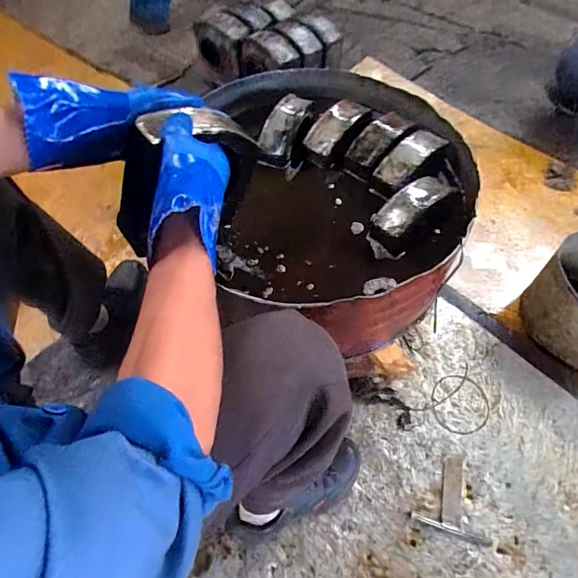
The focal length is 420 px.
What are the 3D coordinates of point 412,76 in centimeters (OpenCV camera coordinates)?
(41.5, -71.3, 140.1)

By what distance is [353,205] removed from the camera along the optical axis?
0.748m

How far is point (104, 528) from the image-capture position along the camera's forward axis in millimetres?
210

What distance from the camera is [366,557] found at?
0.744m

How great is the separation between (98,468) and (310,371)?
194mm

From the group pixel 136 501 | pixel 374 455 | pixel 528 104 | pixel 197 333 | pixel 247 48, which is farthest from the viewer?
pixel 528 104

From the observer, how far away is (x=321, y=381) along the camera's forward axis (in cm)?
37.8

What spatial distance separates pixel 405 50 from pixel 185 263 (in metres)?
1.355

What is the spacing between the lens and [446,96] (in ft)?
4.428

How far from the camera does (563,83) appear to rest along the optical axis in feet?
4.016

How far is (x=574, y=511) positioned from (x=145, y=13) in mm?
1945

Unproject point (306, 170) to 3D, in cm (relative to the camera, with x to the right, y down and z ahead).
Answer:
(3.4, -22.5, 79.4)

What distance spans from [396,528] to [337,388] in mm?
544

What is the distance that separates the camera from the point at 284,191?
0.755 metres

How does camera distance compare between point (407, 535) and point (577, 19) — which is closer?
point (407, 535)

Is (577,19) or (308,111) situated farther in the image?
(577,19)

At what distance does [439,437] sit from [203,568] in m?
0.501

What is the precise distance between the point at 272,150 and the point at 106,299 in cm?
47.1

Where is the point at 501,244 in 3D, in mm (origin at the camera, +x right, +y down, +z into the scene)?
(554, -115, 1089)

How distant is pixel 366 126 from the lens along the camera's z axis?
73.8cm

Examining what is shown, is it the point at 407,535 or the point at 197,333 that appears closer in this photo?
the point at 197,333

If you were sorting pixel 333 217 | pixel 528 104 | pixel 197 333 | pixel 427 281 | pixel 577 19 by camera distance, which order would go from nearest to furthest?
pixel 197 333 → pixel 427 281 → pixel 333 217 → pixel 528 104 → pixel 577 19

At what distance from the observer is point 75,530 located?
0.649 ft
